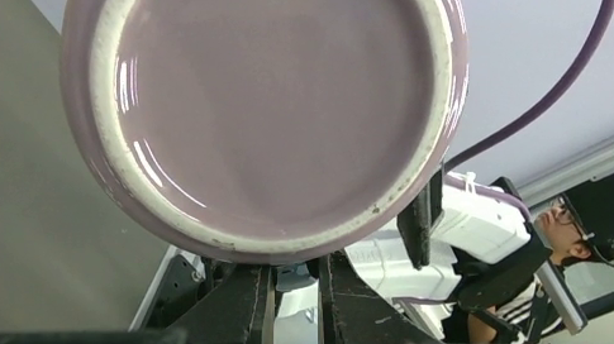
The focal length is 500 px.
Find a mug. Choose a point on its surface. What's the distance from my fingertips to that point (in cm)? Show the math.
Where the fingertips would meet: pixel (297, 246), depth ≈ 14.9 cm
Mug: pixel (263, 73), depth ≈ 10.0 cm
Forward = object depth − fingertip depth = 10.0 − 14.9 = -4.9 cm
Right of the fingertips ≈ -0.7 cm
Down from the fingertips ≈ -4.1 cm
Distance = √(forward² + right² + down²) = √((-4.9)² + (-0.7)² + (-4.1)²) = 6.4 cm
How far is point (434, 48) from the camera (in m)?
0.097
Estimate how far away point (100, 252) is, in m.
0.514
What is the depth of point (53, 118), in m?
0.550
